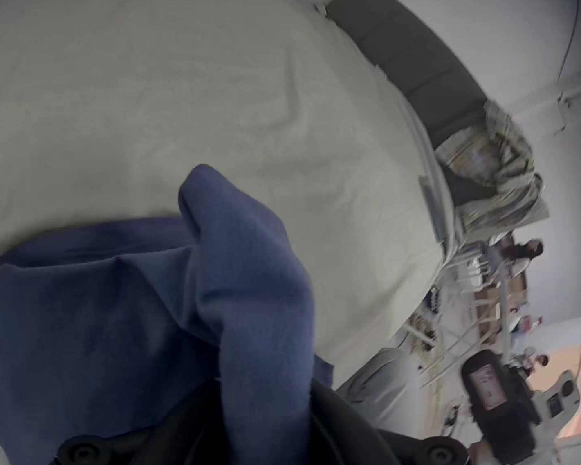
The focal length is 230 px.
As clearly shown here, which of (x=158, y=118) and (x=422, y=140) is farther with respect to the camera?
(x=422, y=140)

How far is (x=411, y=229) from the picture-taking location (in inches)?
15.43

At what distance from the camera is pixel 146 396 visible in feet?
0.32

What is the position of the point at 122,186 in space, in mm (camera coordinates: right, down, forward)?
(-109, -34, 126)

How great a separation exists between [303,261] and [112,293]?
0.15m

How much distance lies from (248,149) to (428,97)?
0.73 meters

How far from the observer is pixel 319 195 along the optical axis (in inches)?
9.66

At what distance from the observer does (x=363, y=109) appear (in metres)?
0.42

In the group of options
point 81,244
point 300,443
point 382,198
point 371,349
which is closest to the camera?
point 300,443

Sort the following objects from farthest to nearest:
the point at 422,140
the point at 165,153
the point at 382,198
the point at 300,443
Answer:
the point at 422,140, the point at 382,198, the point at 165,153, the point at 300,443

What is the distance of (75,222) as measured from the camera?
0.10m

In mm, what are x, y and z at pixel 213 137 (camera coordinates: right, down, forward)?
(-64, -83, 185)

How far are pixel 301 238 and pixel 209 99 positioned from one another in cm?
16.1

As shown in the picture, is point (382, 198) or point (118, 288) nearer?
point (118, 288)

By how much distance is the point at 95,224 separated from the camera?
4.27 inches

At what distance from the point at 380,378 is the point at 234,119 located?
0.40m

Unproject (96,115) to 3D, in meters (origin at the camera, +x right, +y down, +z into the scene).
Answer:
(-0.141, -0.095, 0.122)

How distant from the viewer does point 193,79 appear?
189 millimetres

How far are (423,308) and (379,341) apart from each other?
1585mm

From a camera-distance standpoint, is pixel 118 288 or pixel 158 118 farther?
pixel 158 118

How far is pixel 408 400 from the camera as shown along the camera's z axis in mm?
278

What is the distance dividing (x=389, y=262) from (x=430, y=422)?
2.13 meters

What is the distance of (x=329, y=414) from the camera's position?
57mm
